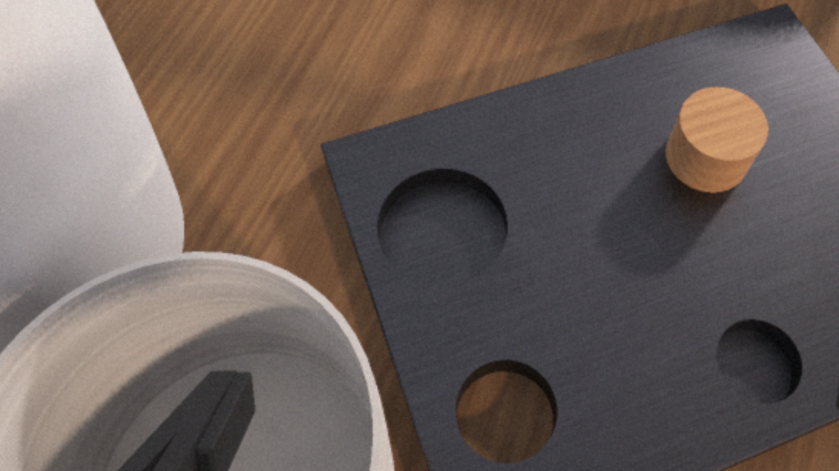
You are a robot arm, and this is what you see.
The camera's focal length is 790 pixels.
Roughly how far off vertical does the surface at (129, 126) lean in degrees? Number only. 5
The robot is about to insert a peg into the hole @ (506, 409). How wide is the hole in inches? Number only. 1
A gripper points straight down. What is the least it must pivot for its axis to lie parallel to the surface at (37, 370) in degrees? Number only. 1
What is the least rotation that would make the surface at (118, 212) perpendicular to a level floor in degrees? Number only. 5
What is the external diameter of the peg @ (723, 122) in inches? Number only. 1
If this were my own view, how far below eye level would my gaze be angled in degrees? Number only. 64
